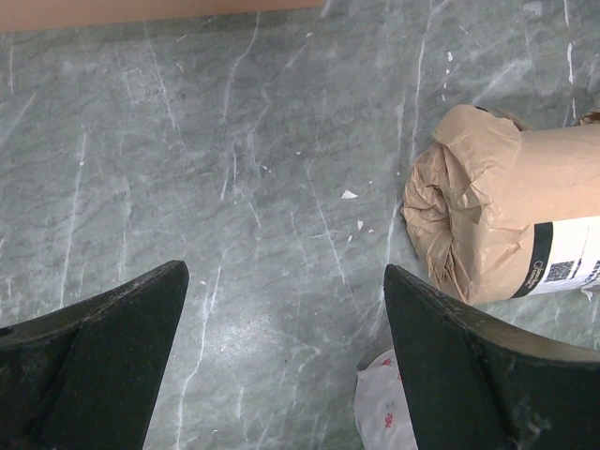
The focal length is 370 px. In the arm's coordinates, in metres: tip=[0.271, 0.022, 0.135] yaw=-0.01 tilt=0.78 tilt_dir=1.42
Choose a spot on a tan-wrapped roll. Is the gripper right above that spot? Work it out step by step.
Tan-wrapped roll: at (497, 192)
Spot straight below the gripper: (280, 235)
Gap right in the picture ~ 0.108 m
Gap up in the picture ~ 0.032 m
Picture right, in the arm's axes = (cos(yaw), sin(yaw)) = (cos(-0.01), sin(-0.01)) = (1.000, -0.010)
Picture up, in the arm's axes = (-sin(yaw), cos(yaw)) = (0.010, 1.000)
Move = gap right * picture right + gap up * picture up = 0.108 * (1.000, -0.010) + 0.032 * (0.010, 1.000) = (0.108, 0.031) m
Goal = tip + move = (0.271, 0.022) + (0.108, 0.031) = (0.379, 0.053) m
Length of the move = sqrt(0.108**2 + 0.031**2) = 0.112 m
Lined up (within 0.02 m)? 0.112 >= 0.02, so no
